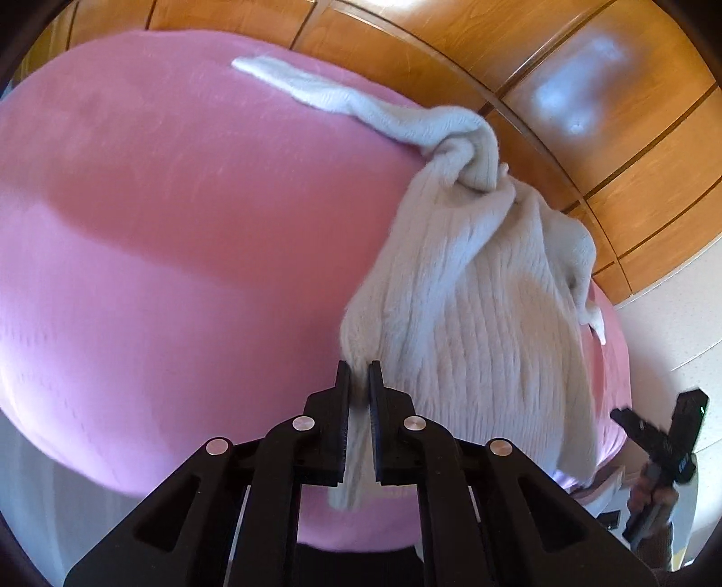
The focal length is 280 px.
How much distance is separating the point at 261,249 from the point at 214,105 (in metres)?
0.193

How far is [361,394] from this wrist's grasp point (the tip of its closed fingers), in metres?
0.013

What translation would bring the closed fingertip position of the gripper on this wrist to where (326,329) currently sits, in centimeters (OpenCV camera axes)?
(-2.1, -1.3, 4.5)

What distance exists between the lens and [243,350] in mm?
143

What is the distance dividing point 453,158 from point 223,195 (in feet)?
0.695

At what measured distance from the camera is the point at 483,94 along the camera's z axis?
398 mm

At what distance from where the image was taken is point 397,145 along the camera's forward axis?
0.308 meters

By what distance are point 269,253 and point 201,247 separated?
4.6cm

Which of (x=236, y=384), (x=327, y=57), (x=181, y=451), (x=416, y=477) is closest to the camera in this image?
(x=416, y=477)

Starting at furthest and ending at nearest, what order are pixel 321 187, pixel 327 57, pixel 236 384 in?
1. pixel 327 57
2. pixel 321 187
3. pixel 236 384

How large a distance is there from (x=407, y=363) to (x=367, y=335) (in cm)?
3.6

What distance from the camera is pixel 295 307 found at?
0.171 m

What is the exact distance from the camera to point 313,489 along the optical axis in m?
0.124

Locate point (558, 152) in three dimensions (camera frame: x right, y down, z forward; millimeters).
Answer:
(465, -333, 462)

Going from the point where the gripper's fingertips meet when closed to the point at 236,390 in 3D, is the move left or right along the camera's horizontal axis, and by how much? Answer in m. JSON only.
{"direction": "left", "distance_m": 0.065}

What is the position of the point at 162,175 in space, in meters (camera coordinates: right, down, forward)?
(-0.147, -0.089, 0.155)

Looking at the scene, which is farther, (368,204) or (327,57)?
(327,57)

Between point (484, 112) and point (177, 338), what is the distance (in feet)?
1.992

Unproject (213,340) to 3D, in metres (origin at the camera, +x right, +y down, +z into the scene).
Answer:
(-0.080, 0.025, 0.136)

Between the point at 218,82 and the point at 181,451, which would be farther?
the point at 218,82

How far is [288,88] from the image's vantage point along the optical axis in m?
0.270

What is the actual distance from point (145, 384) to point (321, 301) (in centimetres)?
12.1

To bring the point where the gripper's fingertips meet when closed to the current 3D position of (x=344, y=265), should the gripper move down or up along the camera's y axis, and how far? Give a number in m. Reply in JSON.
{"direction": "up", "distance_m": 0.057}

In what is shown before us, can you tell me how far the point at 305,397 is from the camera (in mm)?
150

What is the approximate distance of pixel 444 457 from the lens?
6.2 cm

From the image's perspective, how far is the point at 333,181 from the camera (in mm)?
239

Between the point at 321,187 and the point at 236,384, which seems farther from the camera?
the point at 321,187
